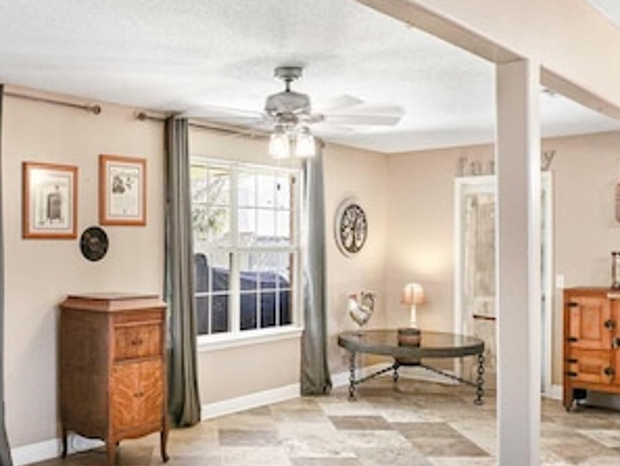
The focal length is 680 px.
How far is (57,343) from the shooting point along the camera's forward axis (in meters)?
4.39

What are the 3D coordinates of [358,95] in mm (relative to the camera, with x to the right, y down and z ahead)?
(296, -919, 4753)

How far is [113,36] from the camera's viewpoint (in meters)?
3.27

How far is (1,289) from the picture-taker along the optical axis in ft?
12.9

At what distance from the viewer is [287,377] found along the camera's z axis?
251 inches

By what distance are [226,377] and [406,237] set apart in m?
2.86

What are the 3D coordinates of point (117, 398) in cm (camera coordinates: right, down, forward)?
(-120, 103, 410)

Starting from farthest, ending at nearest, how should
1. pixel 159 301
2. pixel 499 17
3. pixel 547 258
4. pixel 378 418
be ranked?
pixel 547 258 → pixel 378 418 → pixel 159 301 → pixel 499 17

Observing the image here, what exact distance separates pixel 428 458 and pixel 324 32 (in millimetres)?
2897

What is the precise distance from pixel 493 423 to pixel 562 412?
2.87 ft

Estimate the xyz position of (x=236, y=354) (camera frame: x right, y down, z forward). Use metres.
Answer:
(-0.64, 1.05, 5.85)

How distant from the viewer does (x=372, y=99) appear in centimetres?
492

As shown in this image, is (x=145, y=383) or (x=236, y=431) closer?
(x=145, y=383)

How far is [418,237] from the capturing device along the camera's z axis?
7.64 meters

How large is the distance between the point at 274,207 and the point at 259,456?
100.0 inches

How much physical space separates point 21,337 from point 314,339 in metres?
3.01

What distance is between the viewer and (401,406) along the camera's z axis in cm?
622

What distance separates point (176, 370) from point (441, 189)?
3.65 m

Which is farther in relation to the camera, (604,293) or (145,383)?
(604,293)

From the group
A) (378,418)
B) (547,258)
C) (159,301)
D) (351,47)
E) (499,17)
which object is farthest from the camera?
(547,258)

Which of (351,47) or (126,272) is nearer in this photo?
(351,47)

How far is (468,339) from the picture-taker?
670 cm

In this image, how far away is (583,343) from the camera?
20.4 feet
